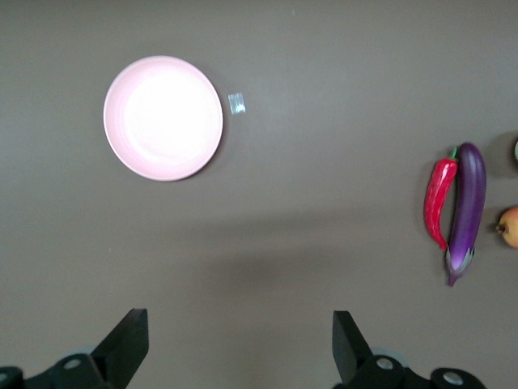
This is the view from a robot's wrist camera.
Sliding the camera sideways to centre the pink plate at (163, 117), which way should it move, right or left?
a) left
b) right
a) left
Would the part of the pink plate at (163, 117) be in the half of this photo touching the neighbouring image if the neighbour went on the right?
a) yes
b) no
b) no
